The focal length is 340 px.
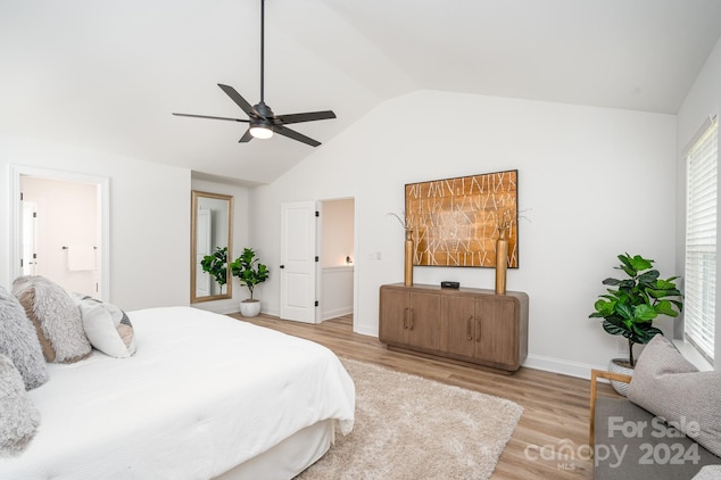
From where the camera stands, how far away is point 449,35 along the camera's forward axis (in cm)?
262

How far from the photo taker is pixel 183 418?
1.26 m

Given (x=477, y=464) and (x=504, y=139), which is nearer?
(x=477, y=464)

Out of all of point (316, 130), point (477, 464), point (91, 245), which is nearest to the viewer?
point (477, 464)

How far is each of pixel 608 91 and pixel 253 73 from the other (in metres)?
3.33

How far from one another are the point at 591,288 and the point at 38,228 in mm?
7513

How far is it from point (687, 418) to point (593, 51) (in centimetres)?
224

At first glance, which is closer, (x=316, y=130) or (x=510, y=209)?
(x=510, y=209)

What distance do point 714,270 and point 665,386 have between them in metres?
1.12

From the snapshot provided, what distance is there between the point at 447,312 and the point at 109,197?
4.38m

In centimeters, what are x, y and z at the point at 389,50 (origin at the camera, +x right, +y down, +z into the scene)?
(28, -183, 326)

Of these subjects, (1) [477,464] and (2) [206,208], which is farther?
(2) [206,208]

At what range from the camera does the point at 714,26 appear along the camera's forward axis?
70.5 inches

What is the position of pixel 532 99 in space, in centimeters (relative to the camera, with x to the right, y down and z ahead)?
(182, -148, 355)

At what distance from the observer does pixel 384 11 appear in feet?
8.38

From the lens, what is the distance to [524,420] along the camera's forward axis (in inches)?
95.3

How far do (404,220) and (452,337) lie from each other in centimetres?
163

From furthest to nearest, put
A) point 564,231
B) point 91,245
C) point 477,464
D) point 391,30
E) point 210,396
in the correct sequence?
point 91,245, point 564,231, point 391,30, point 477,464, point 210,396

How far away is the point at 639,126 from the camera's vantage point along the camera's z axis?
3.05 metres

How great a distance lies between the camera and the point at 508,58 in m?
2.76

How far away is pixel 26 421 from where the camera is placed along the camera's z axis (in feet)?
3.36

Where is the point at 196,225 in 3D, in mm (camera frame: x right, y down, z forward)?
(-2742, -235, 5641)

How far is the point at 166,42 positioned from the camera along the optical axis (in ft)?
9.70
